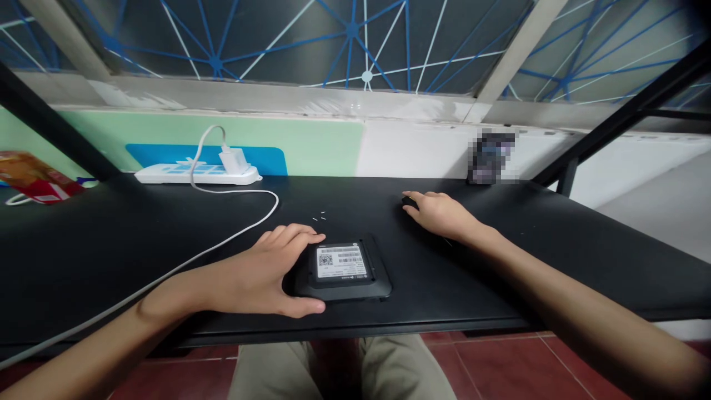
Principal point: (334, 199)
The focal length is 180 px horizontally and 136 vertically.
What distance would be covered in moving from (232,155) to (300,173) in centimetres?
16.3

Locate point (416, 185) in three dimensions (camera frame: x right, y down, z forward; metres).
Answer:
(0.226, -0.052, 0.486)

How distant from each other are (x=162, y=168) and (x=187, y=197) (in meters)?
0.118

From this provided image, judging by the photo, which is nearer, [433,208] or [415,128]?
[433,208]

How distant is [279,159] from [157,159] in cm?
27.8

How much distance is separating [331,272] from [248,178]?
0.327 metres

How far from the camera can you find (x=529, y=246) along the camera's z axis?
0.448m

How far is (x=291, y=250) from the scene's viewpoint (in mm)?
202

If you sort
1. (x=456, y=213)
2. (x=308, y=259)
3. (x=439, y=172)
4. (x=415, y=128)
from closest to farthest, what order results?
1. (x=308, y=259)
2. (x=456, y=213)
3. (x=415, y=128)
4. (x=439, y=172)

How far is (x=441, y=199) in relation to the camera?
278mm

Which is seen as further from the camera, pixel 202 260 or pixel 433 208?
pixel 433 208

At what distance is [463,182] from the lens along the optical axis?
0.483 m

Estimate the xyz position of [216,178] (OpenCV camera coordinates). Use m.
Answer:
(-0.258, -0.060, 0.381)

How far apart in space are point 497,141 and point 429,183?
0.620 feet

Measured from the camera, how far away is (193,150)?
0.419 meters

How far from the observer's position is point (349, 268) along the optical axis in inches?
8.34

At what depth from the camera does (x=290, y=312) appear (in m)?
0.162

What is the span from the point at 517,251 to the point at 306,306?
251mm

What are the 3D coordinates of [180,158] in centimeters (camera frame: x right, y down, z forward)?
(-37.0, -13.0, 42.1)

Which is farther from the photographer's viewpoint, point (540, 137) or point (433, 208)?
point (540, 137)

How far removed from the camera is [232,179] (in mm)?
387

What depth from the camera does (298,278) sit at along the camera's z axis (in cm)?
20.0

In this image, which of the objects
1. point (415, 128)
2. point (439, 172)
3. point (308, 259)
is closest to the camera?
point (308, 259)
